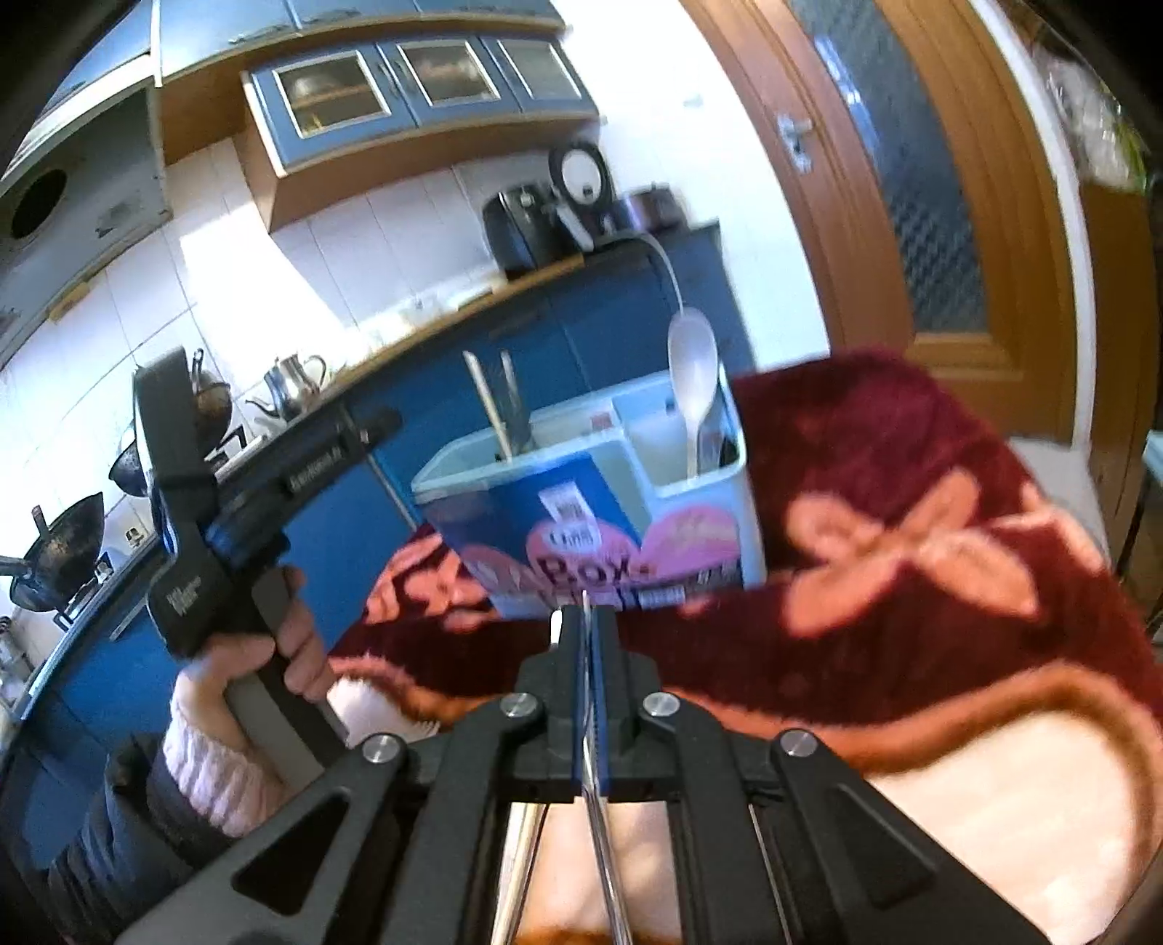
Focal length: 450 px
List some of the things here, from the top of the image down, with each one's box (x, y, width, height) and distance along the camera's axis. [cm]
- black air fryer: [482, 182, 97, 98]; 99.7 cm
- white spoon: [668, 306, 51, 172]; 22.1 cm
- silver kettle: [247, 355, 81, 67]; 86.6 cm
- blue wall cabinet: [285, 465, 127, 183]; 63.5 cm

